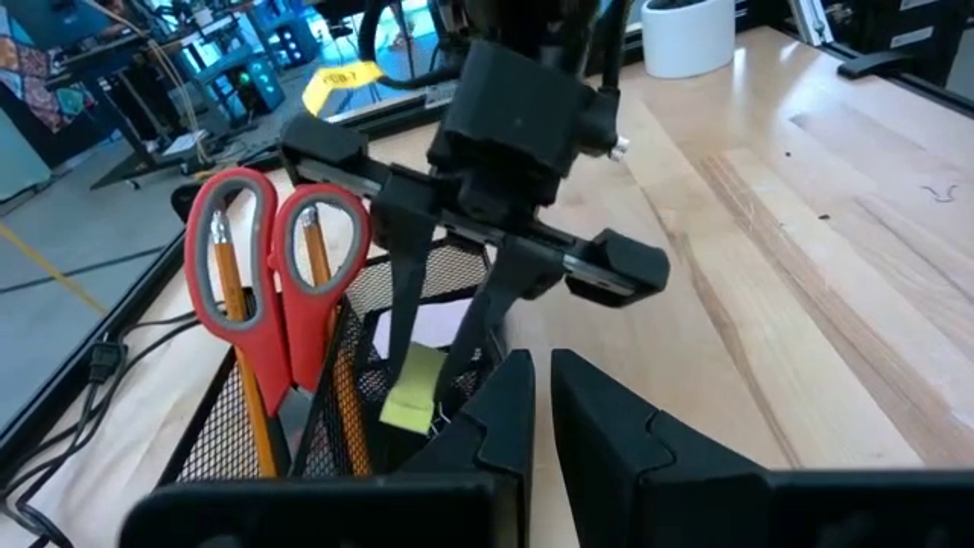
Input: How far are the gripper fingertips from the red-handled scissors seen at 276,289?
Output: 13.3 cm
